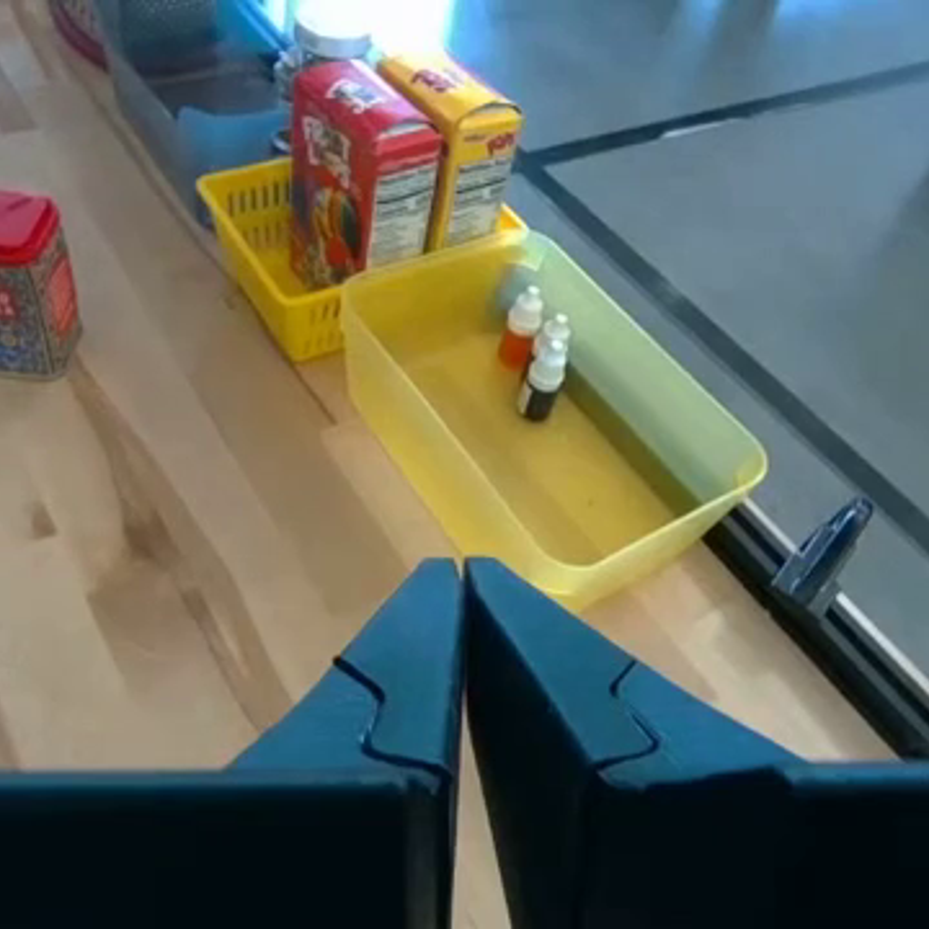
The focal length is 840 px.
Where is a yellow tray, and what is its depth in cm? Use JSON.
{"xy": [576, 494], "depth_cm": 42.0}
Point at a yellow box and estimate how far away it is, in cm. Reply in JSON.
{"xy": [468, 112], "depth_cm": 39.4}
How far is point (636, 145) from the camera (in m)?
2.265
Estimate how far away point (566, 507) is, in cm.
41.4
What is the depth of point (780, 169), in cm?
227.7
